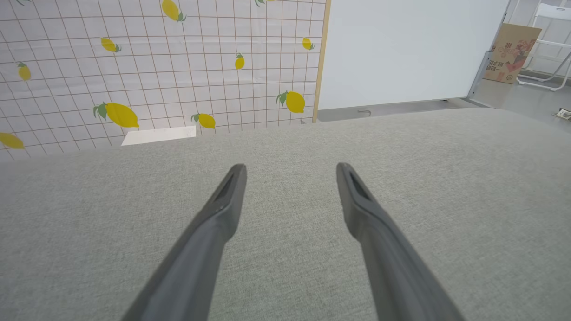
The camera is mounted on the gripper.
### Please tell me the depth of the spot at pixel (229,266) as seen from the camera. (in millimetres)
I'd say 158 mm.

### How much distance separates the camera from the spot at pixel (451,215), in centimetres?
Estimated at 20.6 cm.

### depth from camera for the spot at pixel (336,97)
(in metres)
Somewhere near 1.094 m.

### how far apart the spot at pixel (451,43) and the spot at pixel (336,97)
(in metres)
About 0.688 m apart.

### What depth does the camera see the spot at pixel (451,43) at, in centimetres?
About 113.8 cm from the camera.

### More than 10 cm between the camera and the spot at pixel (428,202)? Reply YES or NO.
YES

